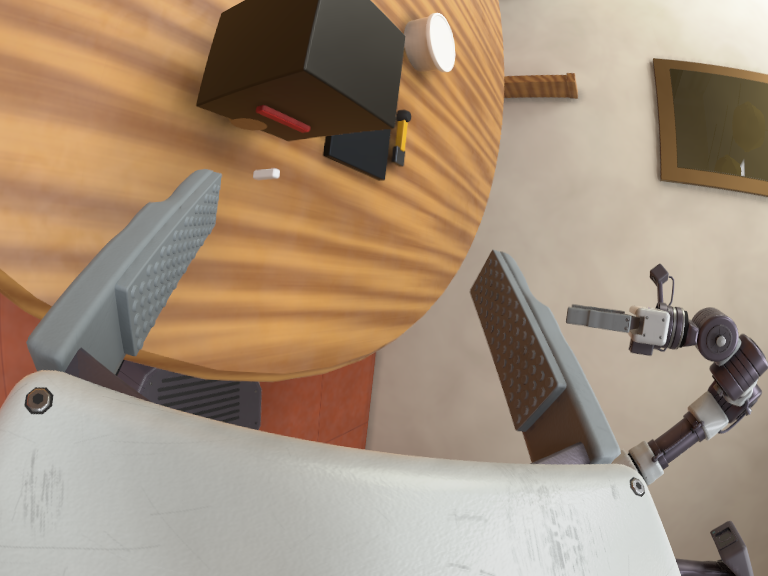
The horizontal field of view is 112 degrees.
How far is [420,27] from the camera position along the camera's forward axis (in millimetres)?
620

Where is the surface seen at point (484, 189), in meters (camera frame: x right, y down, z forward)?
(0.305, -0.299, 1.145)

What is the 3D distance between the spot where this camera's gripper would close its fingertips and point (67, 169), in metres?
0.275

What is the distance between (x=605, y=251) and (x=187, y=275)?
1.740m

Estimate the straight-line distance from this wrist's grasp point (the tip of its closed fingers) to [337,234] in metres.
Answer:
0.429

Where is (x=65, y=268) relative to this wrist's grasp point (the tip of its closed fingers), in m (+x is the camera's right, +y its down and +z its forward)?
(-0.251, 0.003, 0.105)

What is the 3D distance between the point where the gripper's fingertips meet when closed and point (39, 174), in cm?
27.9

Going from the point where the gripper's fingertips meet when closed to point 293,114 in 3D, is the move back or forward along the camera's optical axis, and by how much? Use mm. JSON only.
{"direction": "forward", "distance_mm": 160}

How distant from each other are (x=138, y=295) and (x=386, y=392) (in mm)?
2187

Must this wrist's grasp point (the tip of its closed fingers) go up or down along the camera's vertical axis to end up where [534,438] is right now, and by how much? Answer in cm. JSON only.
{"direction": "down", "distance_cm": 6.2}

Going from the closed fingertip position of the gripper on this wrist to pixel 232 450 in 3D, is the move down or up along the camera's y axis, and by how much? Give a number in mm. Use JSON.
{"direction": "down", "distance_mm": 39}

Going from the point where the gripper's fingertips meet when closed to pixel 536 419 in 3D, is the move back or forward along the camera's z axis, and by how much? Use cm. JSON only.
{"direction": "back", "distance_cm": 4.2}

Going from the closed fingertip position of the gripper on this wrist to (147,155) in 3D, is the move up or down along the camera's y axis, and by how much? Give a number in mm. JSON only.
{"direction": "up", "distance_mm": 102}

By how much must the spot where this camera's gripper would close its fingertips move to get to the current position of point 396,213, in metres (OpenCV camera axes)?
(0.033, -0.116, 0.560)

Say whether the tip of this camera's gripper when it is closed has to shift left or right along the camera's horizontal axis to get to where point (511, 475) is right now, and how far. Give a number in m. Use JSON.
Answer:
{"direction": "right", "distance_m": 0.030}

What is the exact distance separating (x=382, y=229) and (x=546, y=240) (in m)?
1.329

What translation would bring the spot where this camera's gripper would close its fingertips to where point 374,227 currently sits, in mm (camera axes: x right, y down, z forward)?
(-5, -81, 504)

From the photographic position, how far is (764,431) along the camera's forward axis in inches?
44.96

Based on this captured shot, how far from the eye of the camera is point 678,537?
131.2cm

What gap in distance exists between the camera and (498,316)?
13.4 cm
